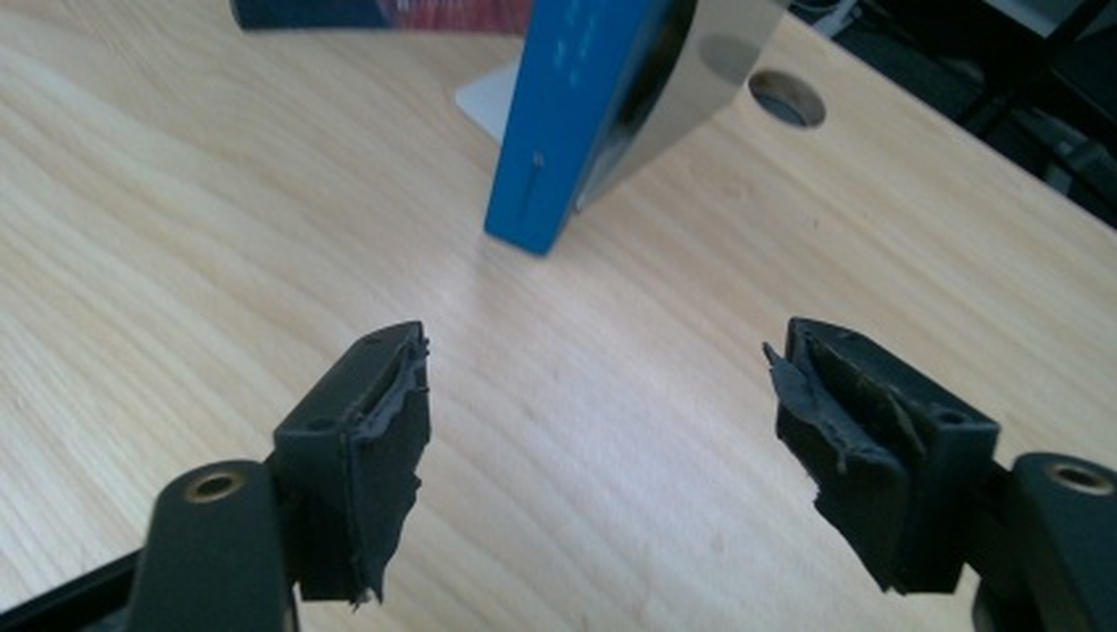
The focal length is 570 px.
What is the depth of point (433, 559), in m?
0.17
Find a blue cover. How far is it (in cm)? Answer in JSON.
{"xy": [591, 35], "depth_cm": 15.2}
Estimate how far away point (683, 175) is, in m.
0.28
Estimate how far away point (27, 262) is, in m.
0.18
